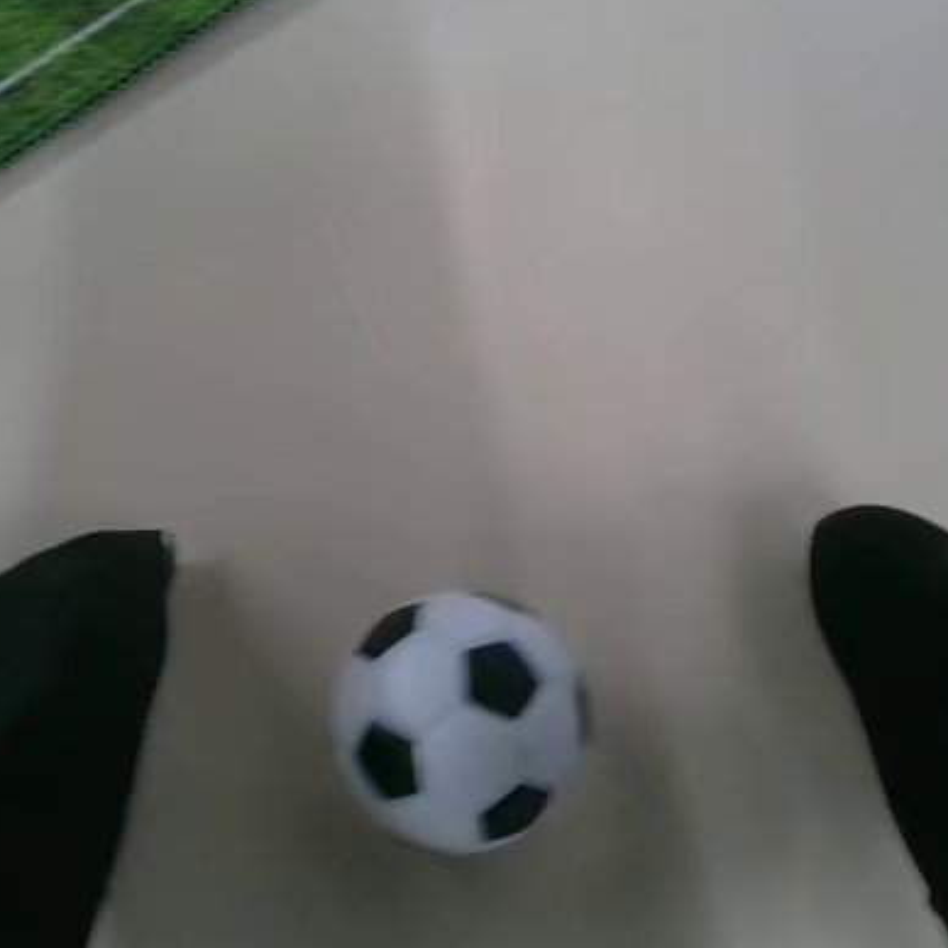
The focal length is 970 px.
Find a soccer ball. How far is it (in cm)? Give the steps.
Pixel: (463, 719)
Edge pixels: (381, 825), (532, 614)
Size in the image = √((532 − 381)² + (825 − 614)²) = 259 px
True size ≈ 2.2 cm
Depth = focal length × true size ÷ size in the image = 970 × 2.2 ÷ 259 = 8.2 cm
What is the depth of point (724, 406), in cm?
11.4
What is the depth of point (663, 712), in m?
0.097
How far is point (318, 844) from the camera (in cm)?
8.9
